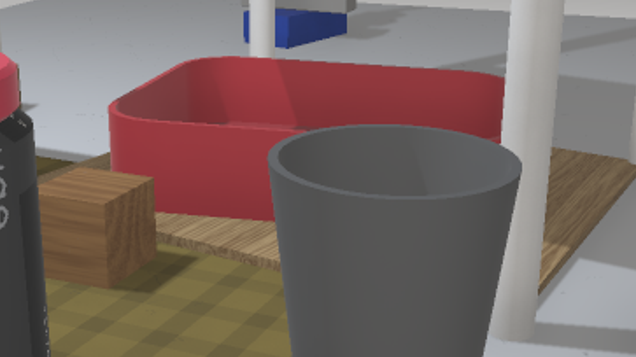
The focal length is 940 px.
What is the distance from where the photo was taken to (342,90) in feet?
2.086

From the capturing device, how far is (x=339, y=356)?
27.1 cm

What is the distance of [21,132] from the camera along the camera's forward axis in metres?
0.285

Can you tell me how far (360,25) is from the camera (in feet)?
3.690

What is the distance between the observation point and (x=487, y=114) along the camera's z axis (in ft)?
2.013

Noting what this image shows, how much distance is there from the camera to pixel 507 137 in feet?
1.157

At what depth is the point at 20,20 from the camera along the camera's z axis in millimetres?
1095

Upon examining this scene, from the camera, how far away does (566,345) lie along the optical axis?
371mm

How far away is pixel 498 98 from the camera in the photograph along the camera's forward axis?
60.3 centimetres

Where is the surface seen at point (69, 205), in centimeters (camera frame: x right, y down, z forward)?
(-10.6, 1.1, 41.3)

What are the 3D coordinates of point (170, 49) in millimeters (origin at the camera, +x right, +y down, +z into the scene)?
(-145, -128, 948)
